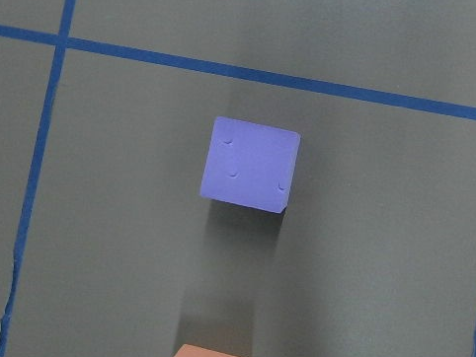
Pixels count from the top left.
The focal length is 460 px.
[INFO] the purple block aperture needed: 62 mm
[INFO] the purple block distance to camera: 321 mm
